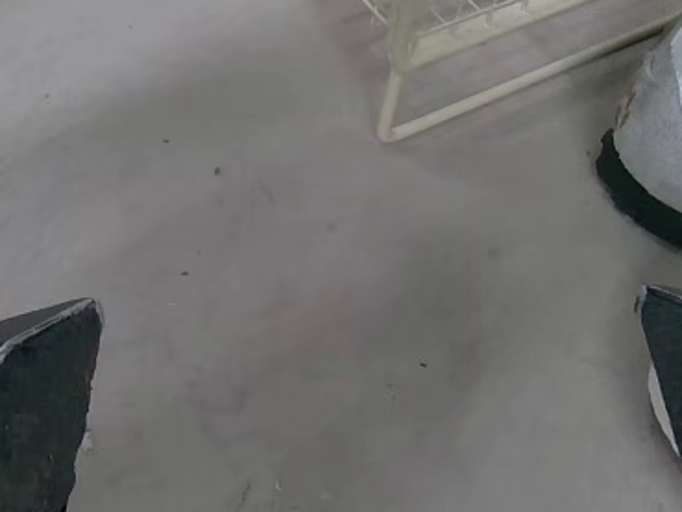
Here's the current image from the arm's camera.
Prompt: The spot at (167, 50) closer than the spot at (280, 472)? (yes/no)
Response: no

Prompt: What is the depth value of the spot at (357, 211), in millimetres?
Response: 194

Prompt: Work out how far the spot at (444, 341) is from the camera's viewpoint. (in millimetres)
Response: 177

